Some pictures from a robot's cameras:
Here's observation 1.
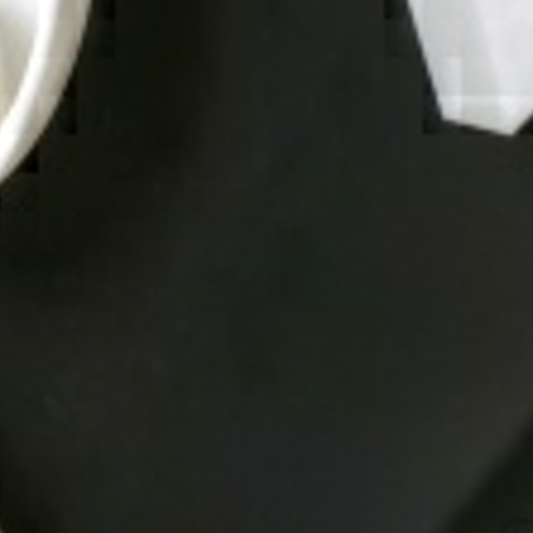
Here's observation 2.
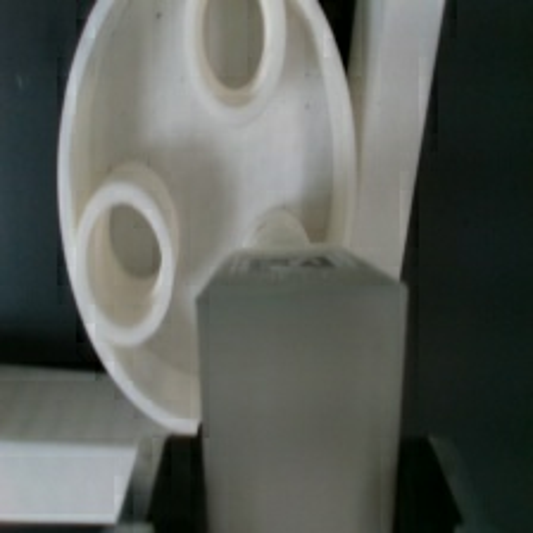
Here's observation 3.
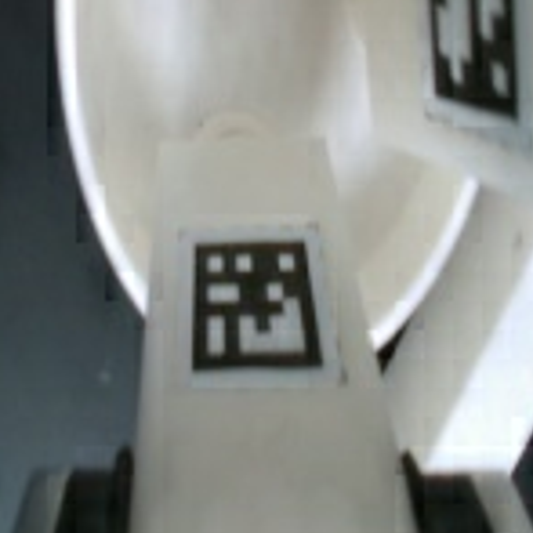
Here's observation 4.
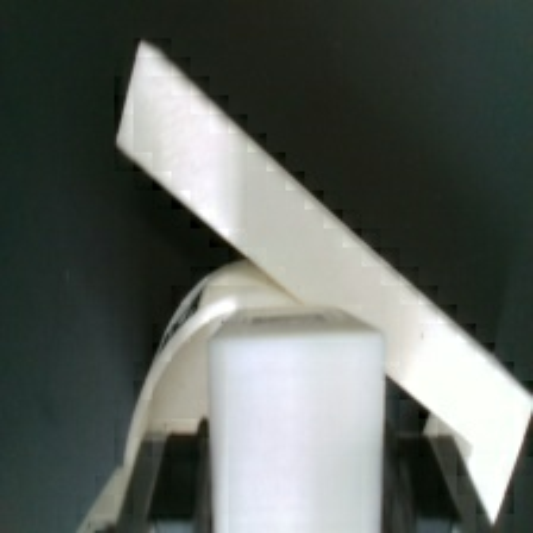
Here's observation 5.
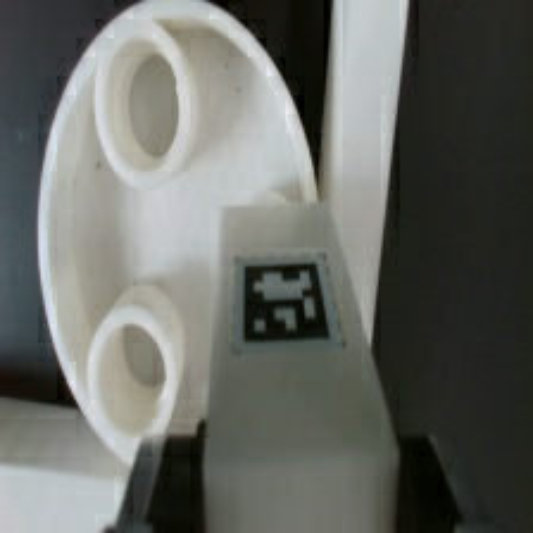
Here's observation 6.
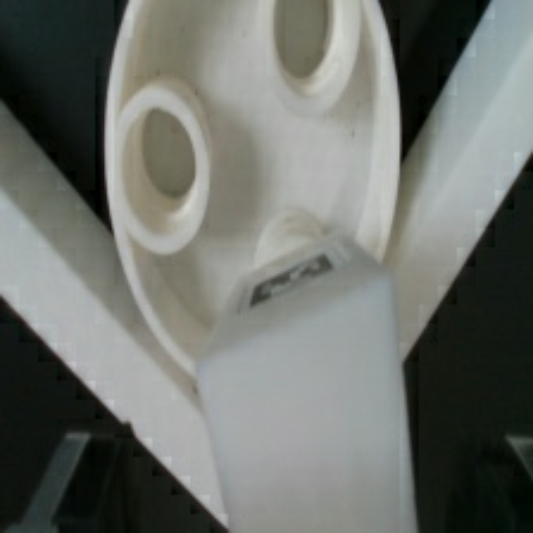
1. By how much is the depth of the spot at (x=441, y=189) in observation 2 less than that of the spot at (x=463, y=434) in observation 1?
0.037 m
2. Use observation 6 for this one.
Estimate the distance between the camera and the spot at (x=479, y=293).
0.186 m
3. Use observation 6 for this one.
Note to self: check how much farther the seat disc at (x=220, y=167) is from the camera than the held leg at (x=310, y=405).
0.088 m
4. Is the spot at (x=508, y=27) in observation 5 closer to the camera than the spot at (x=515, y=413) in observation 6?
Yes
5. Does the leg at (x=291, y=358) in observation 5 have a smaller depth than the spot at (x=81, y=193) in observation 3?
Yes
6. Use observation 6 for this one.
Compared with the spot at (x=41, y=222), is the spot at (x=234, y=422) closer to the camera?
Yes
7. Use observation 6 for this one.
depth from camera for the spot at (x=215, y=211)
0.162 m
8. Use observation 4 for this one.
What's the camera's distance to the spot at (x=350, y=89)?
0.157 m
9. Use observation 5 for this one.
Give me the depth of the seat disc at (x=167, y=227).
0.161 m
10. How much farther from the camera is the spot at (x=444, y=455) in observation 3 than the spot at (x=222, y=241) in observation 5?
0.035 m
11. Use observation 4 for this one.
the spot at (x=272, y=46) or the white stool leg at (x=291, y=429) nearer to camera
The white stool leg at (x=291, y=429)
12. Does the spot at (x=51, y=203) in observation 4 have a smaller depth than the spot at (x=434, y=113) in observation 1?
Yes
